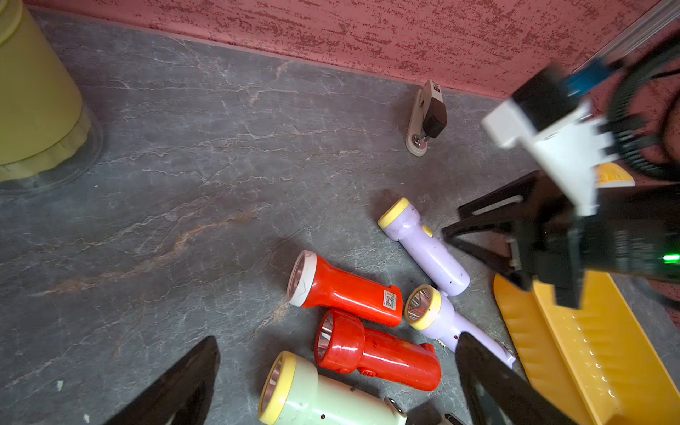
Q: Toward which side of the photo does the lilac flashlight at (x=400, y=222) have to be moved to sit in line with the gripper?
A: left
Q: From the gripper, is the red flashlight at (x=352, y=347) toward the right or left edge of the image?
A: right
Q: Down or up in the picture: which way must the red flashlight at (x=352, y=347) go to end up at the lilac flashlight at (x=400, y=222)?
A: up
